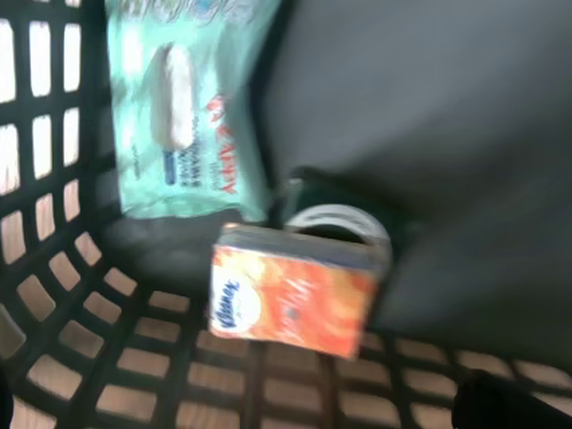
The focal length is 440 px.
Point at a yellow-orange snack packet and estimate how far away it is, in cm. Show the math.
Location: (295, 280)
Edge pixels: (212, 277), (370, 303)
Span in the image = sqrt((370 - 212)**2 + (303 - 277)**2) = 160 px
Actual span ~ 7.3 cm
Distance = focal length * actual span / span in the image = 440 * 7.3 / 160 = 20.1 cm
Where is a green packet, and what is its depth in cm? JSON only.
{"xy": [184, 42], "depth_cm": 17.5}
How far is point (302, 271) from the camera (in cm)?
19.7
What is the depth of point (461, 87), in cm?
20.5
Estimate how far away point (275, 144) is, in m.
0.22
